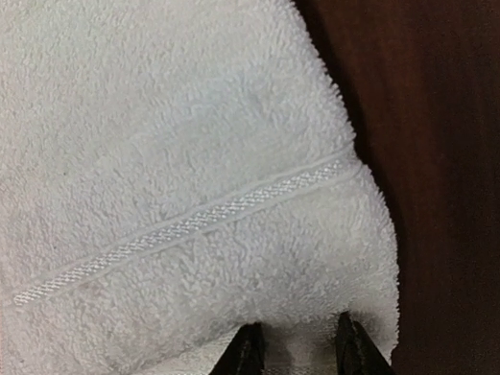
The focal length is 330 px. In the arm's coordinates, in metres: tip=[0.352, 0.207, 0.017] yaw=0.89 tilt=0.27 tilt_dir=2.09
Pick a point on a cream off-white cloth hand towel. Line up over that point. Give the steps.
Cream off-white cloth hand towel: at (181, 196)
Where the gripper would land: (301, 337)
Gap right in the image ≈ -0.031 m
Gap up in the image ≈ 0.047 m
Image right, in the arm's axes = (cos(yaw), sin(yaw)) = (cos(0.89), sin(0.89)) = (0.629, 0.777)
Image up, in the arm's axes = (-sin(yaw), cos(yaw)) = (-0.777, 0.629)
Move = gap right × image right + gap up × image up = -0.031 × (0.629, 0.777) + 0.047 × (-0.777, 0.629) = (-0.056, 0.005) m
Goal = tip + move = (0.352, 0.207) + (-0.056, 0.005) = (0.296, 0.212) m
Distance to move = √((-0.056)² + 0.005²) = 0.056 m
Lined up already (within 0.02 m)? 0.056 ≥ 0.02, so no
